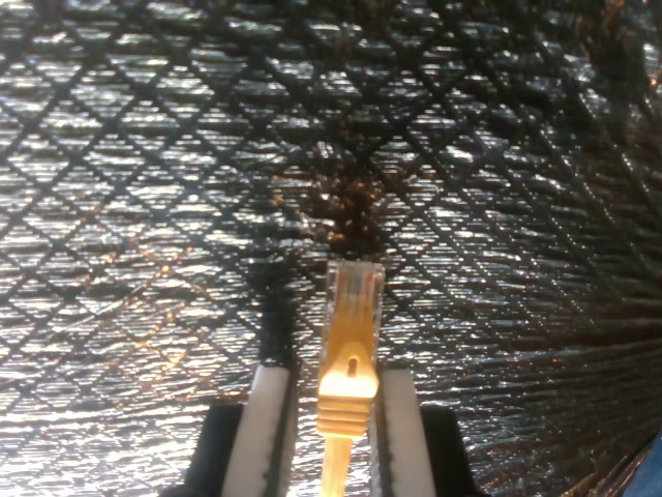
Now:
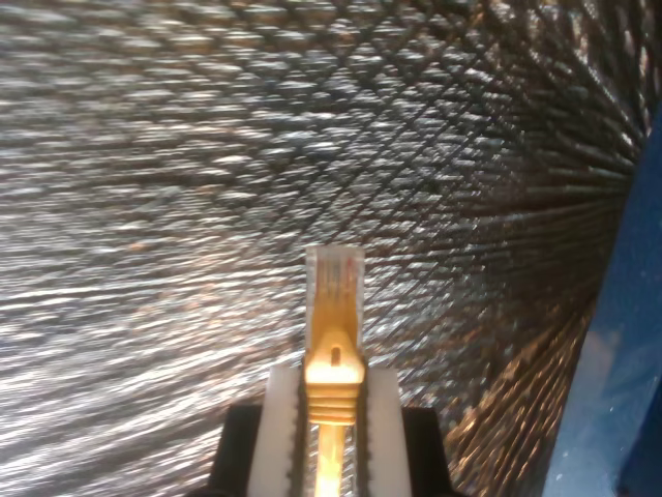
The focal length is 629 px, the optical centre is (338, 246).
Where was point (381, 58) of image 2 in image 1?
[416, 156]
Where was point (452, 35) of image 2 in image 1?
[519, 133]
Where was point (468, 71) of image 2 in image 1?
[533, 178]
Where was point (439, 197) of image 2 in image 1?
[471, 325]
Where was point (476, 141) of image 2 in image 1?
[531, 262]
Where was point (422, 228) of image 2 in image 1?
[445, 361]
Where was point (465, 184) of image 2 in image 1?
[509, 312]
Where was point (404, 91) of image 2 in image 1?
[443, 198]
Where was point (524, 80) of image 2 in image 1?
[609, 192]
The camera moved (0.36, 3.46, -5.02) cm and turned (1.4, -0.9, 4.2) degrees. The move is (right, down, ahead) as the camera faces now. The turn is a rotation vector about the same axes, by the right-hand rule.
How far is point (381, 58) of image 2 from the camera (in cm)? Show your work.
Match in image 1: (416, 156)
Lens distortion: small
Corrected for the turn = (416, 156) rotated by (-1.4, 0.9, -4.2) degrees = (420, 166)
Disparity in y = 166 - 58 = 108 px
Pixels from centre = 166 - 246 = -80 px
Depth = (focal length * move down - pixels from centre * move ahead) / disparity = (629 * 3.46 - (-80) * (-5.02)) / 108 = (2176.34 - 401.6) / 108 = 1774.74 / 108 = 16.4 cm
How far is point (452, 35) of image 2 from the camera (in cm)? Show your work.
Match in image 1: (519, 133)
Lens distortion: small
Corrected for the turn = (519, 133) rotated by (-1.4, 0.9, -4.2) degrees = (521, 135)
Disparity in y = 135 - 35 = 100 px
Pixels from centre = 135 - 246 = -111 px
Depth = (focal length * move down - pixels from centre * move ahead) / disparity = (629 * 3.46 - (-111) * (-5.02)) / 100 = (2176.34 - 557.22) / 100 = 1619.12 / 100 = 16.2 cm
